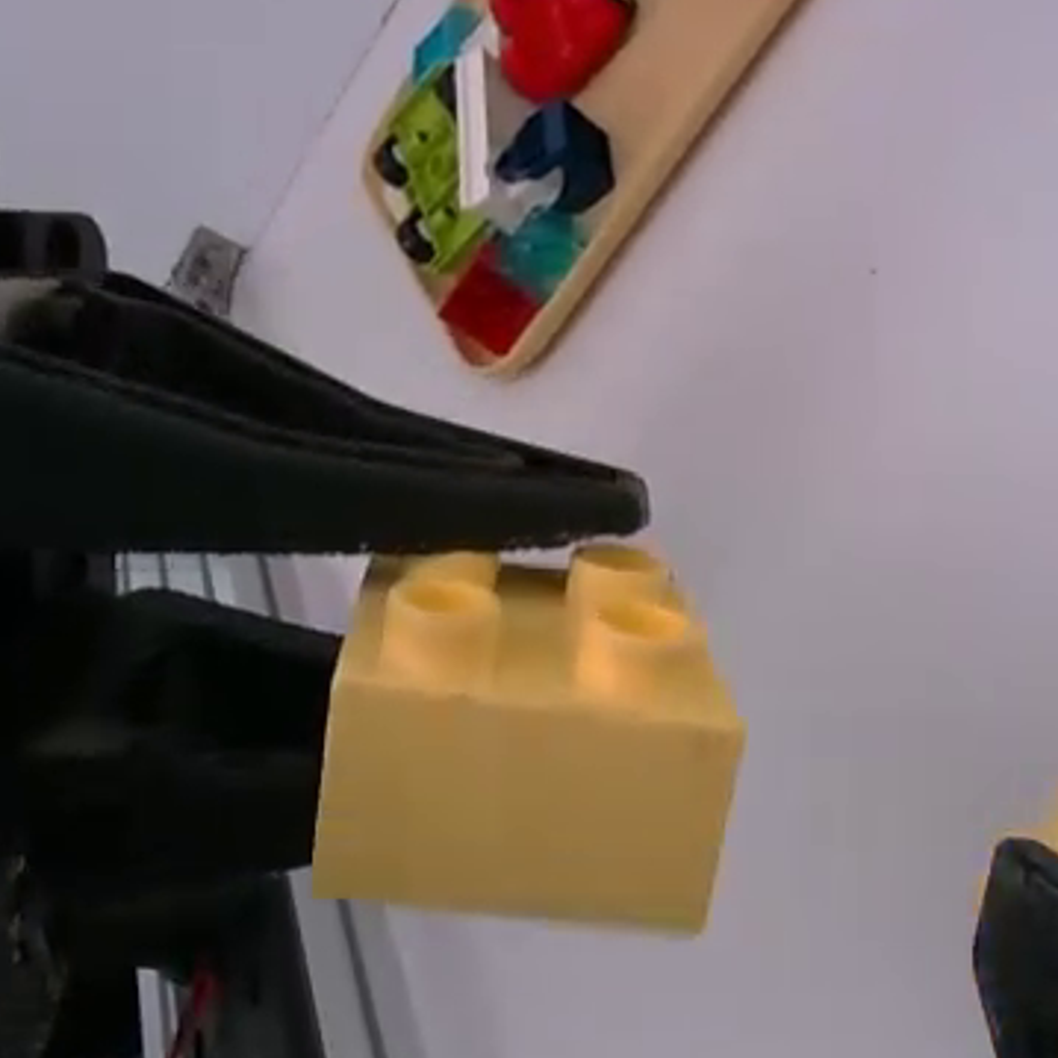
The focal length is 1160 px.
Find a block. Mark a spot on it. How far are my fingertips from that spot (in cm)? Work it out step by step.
Where the fingertips would meet: pixel (513, 911), depth ≈ 9.5 cm
Block: pixel (531, 785), depth ≈ 9.2 cm
Forward = object depth − fingertip depth = 9.2 − 9.5 = -0.3 cm
Right of the fingertips ≈ 0.1 cm
Down from the fingertips ≈ -1.1 cm
Total distance = √(forward² + right² + down²) = √((-0.3)² + 0.1² + (-1.1)²) = 1.1 cm
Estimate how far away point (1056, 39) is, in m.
0.323
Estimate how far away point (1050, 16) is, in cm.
32.7
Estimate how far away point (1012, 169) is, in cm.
32.0
